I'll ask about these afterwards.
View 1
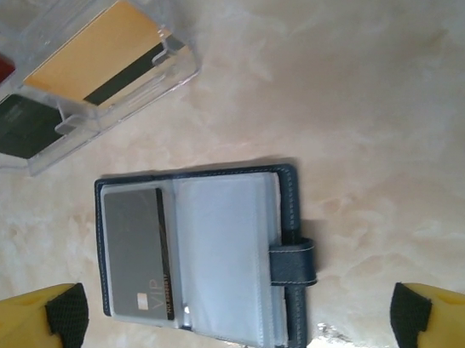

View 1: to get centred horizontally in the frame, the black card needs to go right.
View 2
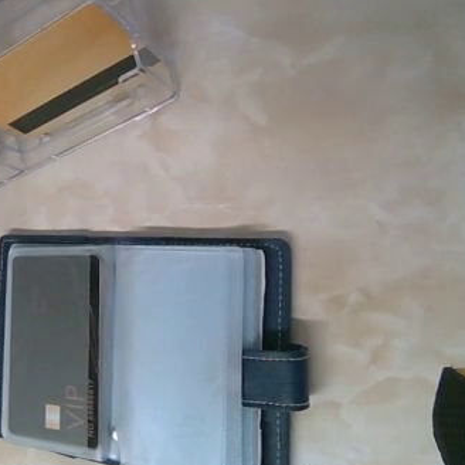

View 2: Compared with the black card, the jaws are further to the right in the image.
